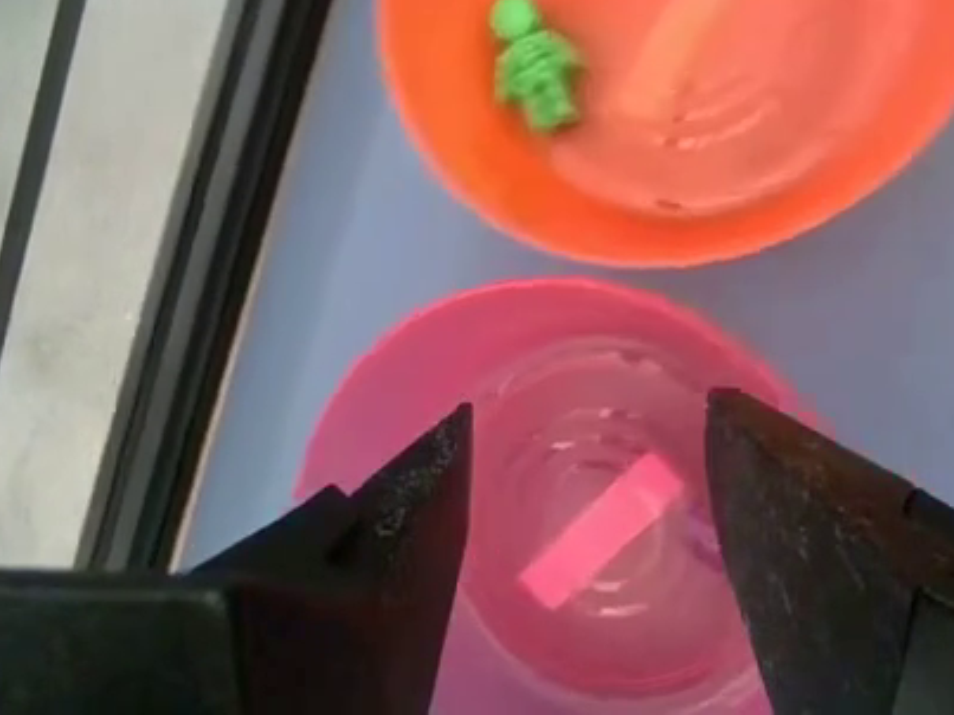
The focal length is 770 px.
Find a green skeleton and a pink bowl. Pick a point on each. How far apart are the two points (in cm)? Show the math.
Green skeleton: pixel (538, 65), depth ~ 18.2 cm
Pink bowl: pixel (597, 621), depth ~ 18.5 cm
Difference across the image ~ 13.4 cm
Depth difference = 18.5 - 18.2 = 0.3 cm
Total distance = sqrt(difference across the image**2 + depth difference**2) = sqrt(13.4**2 + 0.3**2) = 13.4 cm
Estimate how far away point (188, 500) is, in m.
0.24
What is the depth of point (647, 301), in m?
0.14
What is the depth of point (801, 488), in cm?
7.7
